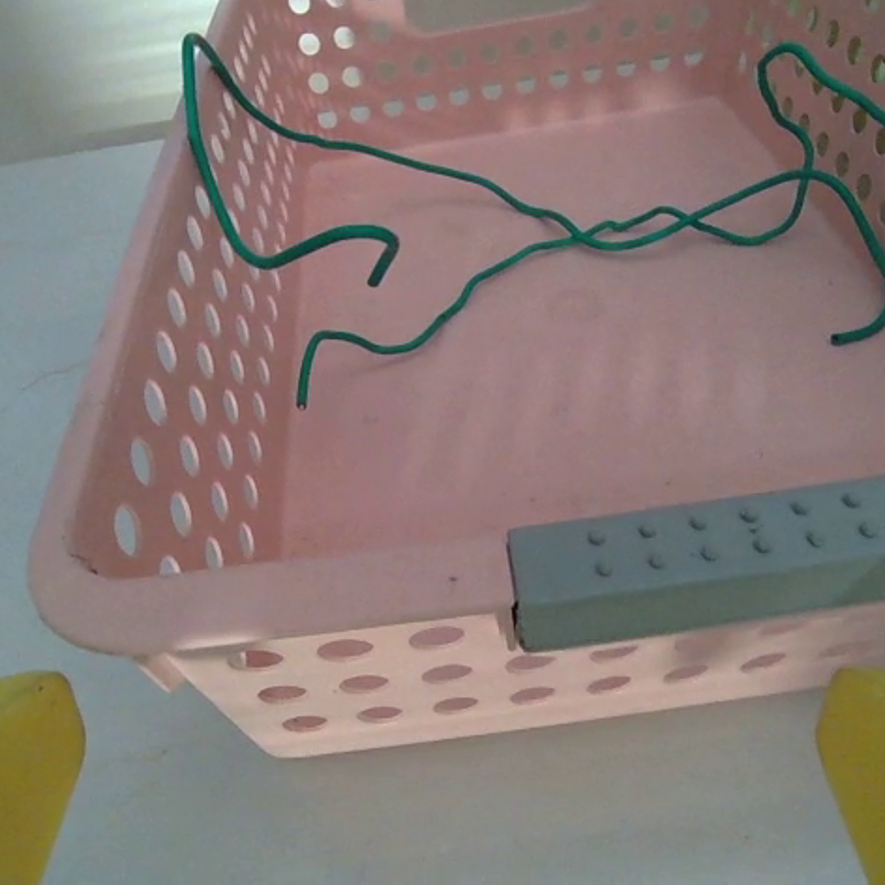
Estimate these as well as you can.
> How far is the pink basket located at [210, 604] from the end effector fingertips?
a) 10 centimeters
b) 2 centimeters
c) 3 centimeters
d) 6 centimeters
c
